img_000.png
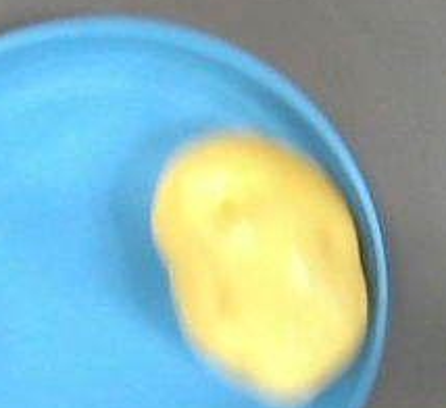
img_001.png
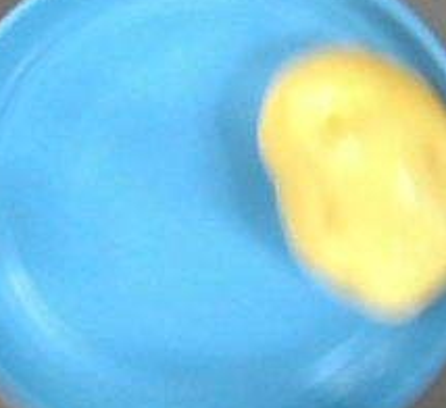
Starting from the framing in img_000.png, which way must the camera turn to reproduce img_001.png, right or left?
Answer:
left
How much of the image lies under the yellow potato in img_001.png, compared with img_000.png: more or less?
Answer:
more
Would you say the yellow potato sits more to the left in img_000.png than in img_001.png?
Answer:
yes
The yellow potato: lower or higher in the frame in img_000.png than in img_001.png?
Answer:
lower
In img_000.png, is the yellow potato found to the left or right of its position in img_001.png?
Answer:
left
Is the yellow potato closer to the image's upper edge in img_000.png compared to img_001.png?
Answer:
no
